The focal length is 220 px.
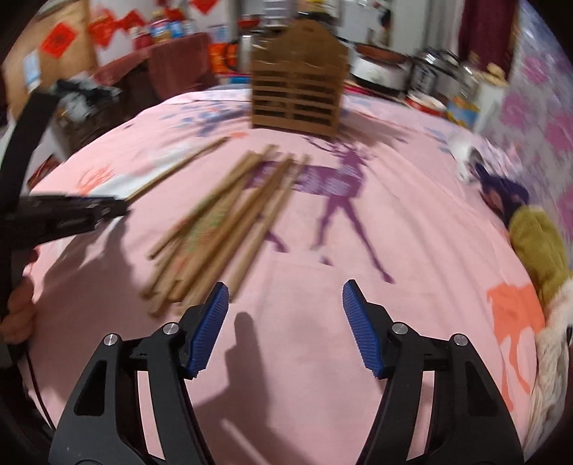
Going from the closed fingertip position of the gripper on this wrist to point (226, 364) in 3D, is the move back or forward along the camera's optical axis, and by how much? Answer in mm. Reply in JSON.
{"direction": "back", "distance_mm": 24}

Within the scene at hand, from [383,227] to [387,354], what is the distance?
0.14m

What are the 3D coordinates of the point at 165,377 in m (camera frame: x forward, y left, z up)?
(0.046, 0.035, -0.043)

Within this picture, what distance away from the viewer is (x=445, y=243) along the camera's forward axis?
17.0cm

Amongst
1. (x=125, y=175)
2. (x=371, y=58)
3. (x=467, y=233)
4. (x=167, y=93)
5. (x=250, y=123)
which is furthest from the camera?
(x=167, y=93)

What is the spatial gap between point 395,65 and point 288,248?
88.8 cm

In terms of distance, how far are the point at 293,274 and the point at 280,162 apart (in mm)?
150

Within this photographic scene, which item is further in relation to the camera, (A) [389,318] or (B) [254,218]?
(B) [254,218]

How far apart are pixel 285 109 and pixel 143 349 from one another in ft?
1.11

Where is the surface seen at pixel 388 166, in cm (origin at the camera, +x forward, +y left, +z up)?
(26.1, -13.4, 8.2)

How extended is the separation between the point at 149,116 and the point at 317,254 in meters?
0.55

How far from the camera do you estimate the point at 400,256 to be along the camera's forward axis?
0.16 meters

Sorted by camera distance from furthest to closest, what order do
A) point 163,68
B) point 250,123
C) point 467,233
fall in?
point 163,68 > point 250,123 > point 467,233

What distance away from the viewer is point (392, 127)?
38.6cm

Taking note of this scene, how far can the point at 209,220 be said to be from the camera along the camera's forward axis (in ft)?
0.59

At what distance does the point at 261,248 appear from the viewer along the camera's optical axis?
167 mm

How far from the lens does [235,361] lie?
0.11 metres

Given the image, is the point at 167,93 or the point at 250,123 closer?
the point at 250,123

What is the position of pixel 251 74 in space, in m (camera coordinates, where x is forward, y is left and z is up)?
(0.277, 0.055, 0.239)

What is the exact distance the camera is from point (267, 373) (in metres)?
0.10

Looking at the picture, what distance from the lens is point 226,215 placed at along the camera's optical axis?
0.619 ft

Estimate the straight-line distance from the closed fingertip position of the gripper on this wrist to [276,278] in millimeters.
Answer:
21

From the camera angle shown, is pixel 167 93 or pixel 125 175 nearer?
pixel 125 175

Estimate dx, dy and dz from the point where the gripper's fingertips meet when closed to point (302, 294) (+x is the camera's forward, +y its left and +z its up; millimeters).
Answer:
(12, -9, -7)

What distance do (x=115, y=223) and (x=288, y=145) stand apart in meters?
0.24

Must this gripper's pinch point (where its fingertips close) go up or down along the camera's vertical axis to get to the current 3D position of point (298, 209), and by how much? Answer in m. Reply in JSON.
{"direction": "up", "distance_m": 0.053}

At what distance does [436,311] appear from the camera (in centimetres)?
12.7
